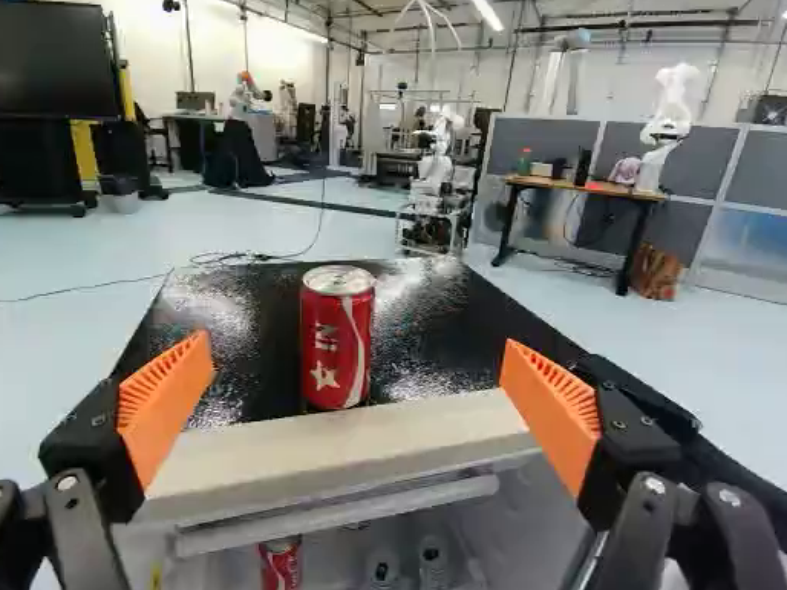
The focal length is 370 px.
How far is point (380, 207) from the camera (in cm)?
476.1
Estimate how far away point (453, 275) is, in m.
0.59
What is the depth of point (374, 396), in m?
0.34
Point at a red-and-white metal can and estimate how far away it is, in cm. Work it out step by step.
Location: (279, 555)
Edges: (261, 569), (300, 569)
Apparent size = 300 − 261 = 39 px
True size ≈ 5.2 cm
Depth = focal length × true size ÷ apparent size = 370 × 5.2 ÷ 39 = 49.3 cm
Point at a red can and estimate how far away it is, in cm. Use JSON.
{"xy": [340, 371], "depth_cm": 31.1}
